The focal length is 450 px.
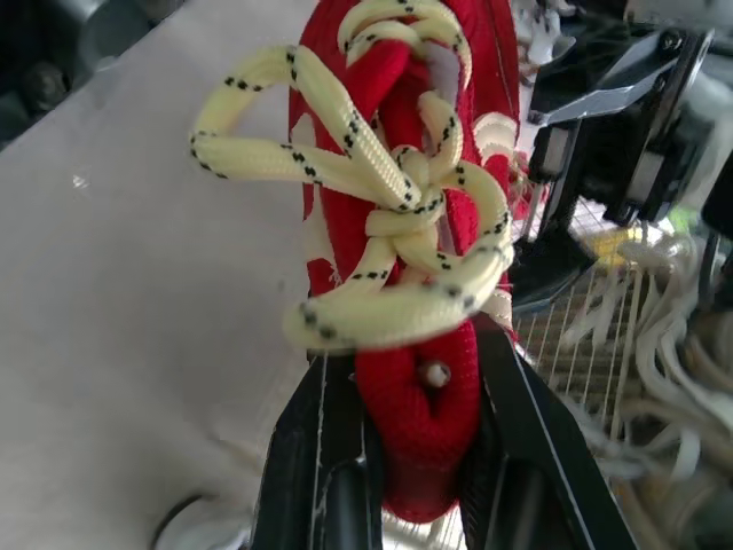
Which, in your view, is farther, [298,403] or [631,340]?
[631,340]

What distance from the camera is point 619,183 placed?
167 millimetres

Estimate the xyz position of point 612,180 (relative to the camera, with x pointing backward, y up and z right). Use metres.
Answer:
(-0.169, 0.037, 0.093)

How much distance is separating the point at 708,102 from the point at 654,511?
0.603 ft

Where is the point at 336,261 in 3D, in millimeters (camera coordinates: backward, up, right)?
(-71, 2, -5)

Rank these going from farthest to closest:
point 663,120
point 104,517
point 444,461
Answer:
point 104,517 > point 663,120 > point 444,461

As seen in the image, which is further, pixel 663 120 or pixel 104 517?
pixel 104 517

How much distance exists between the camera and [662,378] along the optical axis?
0.237 meters

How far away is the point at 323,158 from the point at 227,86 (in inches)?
0.70

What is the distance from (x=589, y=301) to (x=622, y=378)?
6.3cm

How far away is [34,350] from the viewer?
24.5 centimetres

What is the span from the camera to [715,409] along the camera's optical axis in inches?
8.56

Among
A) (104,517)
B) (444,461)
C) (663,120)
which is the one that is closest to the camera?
(444,461)

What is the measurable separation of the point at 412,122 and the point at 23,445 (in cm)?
27.6

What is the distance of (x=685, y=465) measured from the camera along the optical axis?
0.689 feet

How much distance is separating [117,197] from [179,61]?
10.9 cm

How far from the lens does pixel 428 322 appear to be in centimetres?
6.0

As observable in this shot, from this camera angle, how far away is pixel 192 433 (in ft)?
0.935

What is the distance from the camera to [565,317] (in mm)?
317

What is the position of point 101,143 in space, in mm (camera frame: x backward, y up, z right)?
(-276, 83, -166)

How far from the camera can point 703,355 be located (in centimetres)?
23.3
